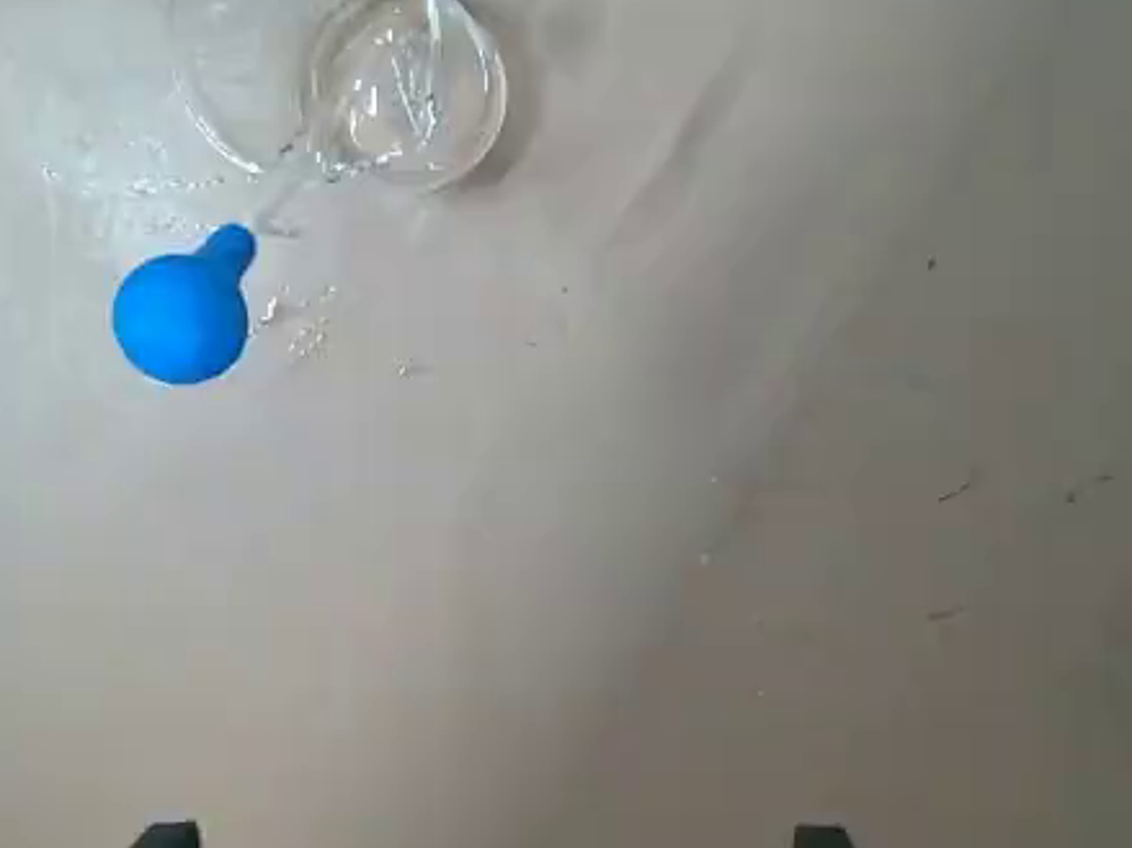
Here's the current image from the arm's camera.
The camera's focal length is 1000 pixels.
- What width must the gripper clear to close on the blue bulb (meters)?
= 0.032
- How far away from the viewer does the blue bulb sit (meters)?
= 0.254
